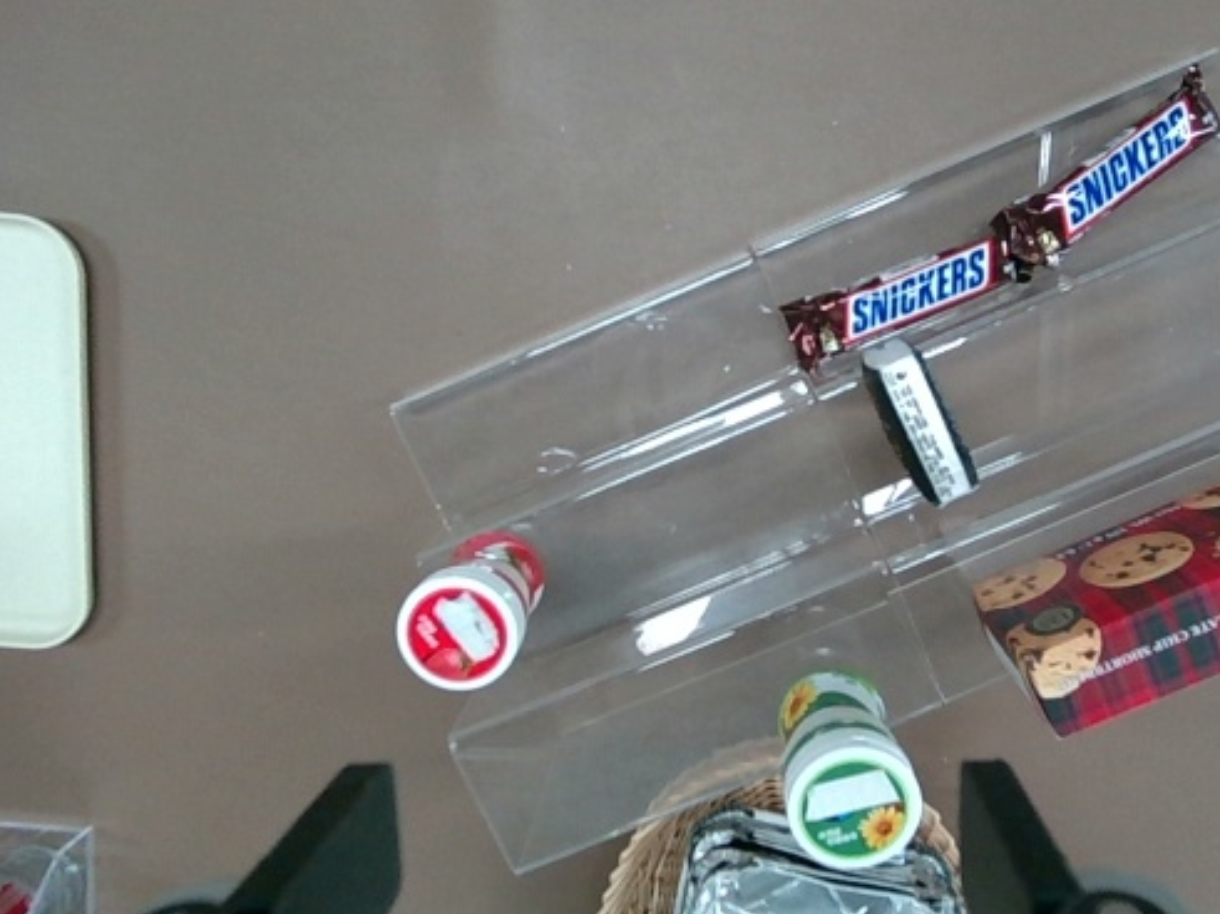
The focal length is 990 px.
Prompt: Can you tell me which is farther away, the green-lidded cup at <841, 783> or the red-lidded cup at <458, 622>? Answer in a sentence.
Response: Comparing how far the green-lidded cup at <841, 783> and the red-lidded cup at <458, 622> are from the camera, the farther is the red-lidded cup.

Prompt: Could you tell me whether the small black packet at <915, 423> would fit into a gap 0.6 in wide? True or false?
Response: False

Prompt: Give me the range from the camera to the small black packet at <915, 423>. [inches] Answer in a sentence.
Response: Along the camera's viewing axis, the small black packet at <915, 423> is 18.2 in out.

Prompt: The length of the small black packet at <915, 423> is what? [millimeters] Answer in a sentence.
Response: The longest visible dimension of the small black packet at <915, 423> is 84 mm.

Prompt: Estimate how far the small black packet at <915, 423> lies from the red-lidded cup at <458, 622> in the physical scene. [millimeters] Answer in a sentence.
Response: The vector from the red-lidded cup at <458, 622> to the small black packet at <915, 423> has a length of 222 mm.

